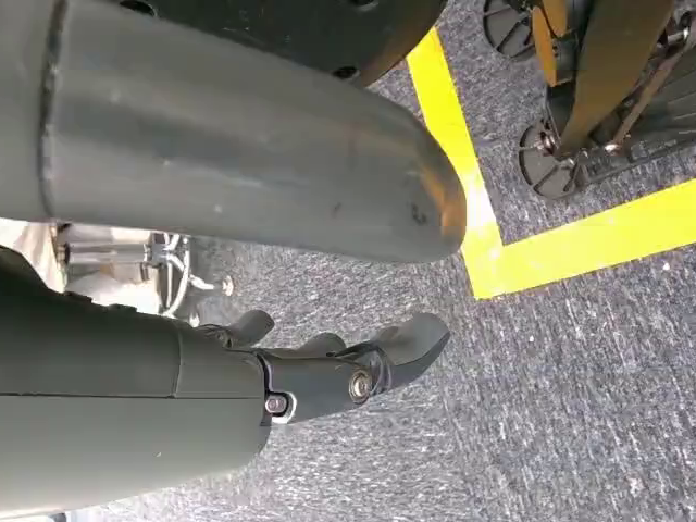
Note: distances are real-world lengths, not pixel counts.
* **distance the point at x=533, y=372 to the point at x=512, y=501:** 21.3 cm
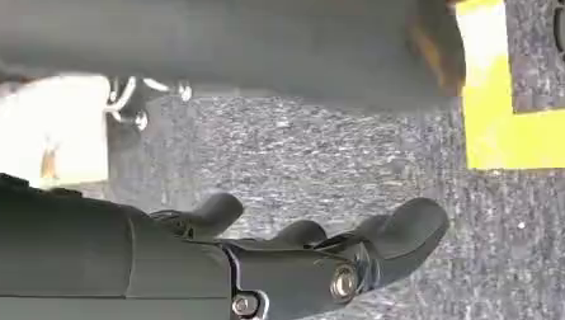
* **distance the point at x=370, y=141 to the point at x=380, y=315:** 28.6 cm
